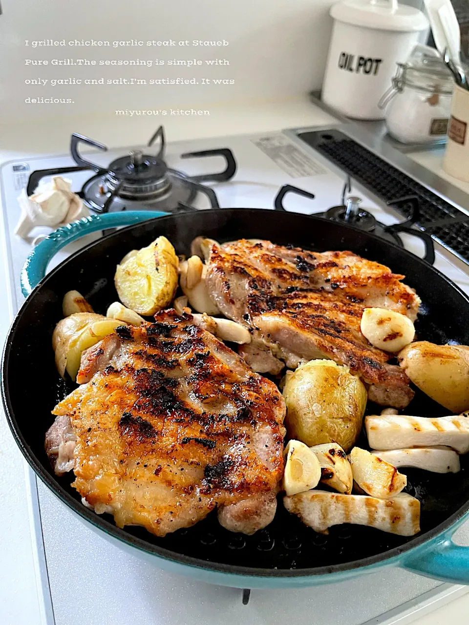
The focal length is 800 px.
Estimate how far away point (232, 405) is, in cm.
45.3
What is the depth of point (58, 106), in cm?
83.8
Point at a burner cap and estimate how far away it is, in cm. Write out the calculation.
Pixel: (138, 176)
Edge pixels: (106, 174), (169, 178)
Apparent size = sqrt((169 - 106)^2 + (178 - 174)^2) = 63 px
Physical size ≈ 5.5 cm
Depth = focal length * physical size / apparent size = 800 * 5.5 / 63 = 69.8 cm
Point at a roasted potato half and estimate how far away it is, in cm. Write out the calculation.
Pixel: (324, 404)
Edge pixels: (303, 364), (348, 450)
Apparent size = sqrt((348 - 303)^2 + (450 - 364)^2) = 97 px
Physical size ≈ 5.6 cm
Depth = focal length * physical size / apparent size = 800 * 5.6 / 97 = 46.2 cm
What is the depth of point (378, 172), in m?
0.781
